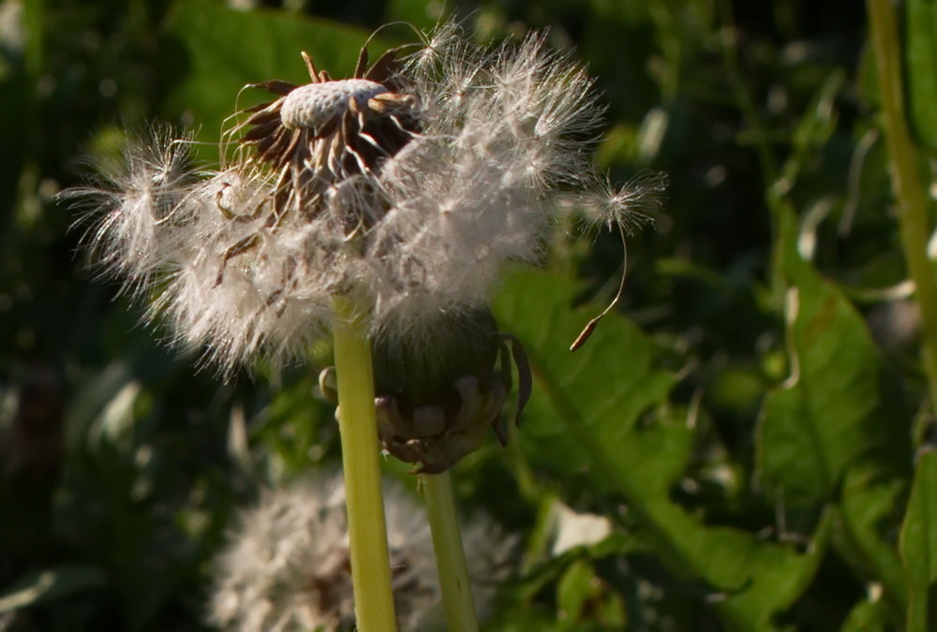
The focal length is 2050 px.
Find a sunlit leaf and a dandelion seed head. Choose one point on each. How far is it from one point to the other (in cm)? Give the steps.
Sunlit leaf: pixel (823, 390), depth ≈ 22.6 cm
Dandelion seed head: pixel (358, 196), depth ≈ 15.6 cm
Gap in the image plane ≈ 5.1 cm
Depth gap = 22.6 - 15.6 = 7.0 cm
Distance = sqrt(gap in the image plane^2 + depth gap^2) = sqrt(5.1^2 + 7.0^2) = 8.7 cm
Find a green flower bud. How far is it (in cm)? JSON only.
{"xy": [445, 389], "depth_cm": 16.3}
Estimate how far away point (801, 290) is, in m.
0.222
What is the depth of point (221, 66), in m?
0.279
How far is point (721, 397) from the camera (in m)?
0.268
